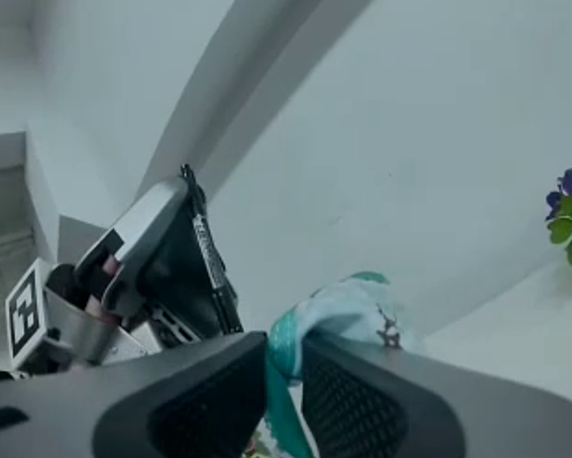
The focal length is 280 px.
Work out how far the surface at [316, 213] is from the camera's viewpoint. About 67.4 centimeters.
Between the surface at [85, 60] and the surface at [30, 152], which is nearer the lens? The surface at [85, 60].
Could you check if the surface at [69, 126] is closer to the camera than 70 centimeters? No.
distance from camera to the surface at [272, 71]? About 60.4 centimeters.
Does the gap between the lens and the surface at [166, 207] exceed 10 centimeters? Yes.
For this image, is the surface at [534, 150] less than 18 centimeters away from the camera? No.
